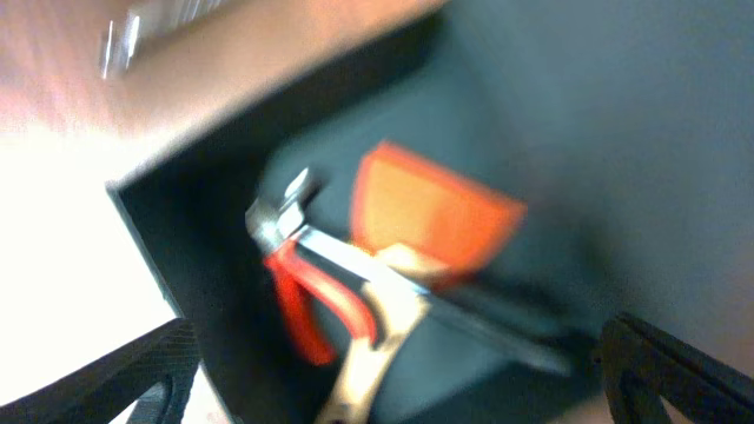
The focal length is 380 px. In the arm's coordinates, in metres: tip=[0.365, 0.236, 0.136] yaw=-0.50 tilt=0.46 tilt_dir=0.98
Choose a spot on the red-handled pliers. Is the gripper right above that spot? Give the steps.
Red-handled pliers: pixel (299, 277)
Spot straight below the gripper: (364, 274)
Gap right in the image ≈ -0.038 m
Gap up in the image ≈ -0.003 m
Image right, in the arm's axes = (cos(yaw), sin(yaw)) = (cos(-0.50), sin(-0.50)) = (0.878, -0.479)
Image up, in the arm's axes = (-sin(yaw), cos(yaw)) = (0.479, 0.878)
Move = gap right × image right + gap up × image up = -0.038 × (0.878, -0.479) + (-0.003) × (0.479, 0.878) = (-0.035, 0.016) m
New position = tip + move = (0.365, 0.236) + (-0.035, 0.016) = (0.330, 0.252) m
Length of the move = √((-0.035)² + 0.016²) = 0.038 m
Lined up (within 0.02 m)? 0.038 ≥ 0.02, so no
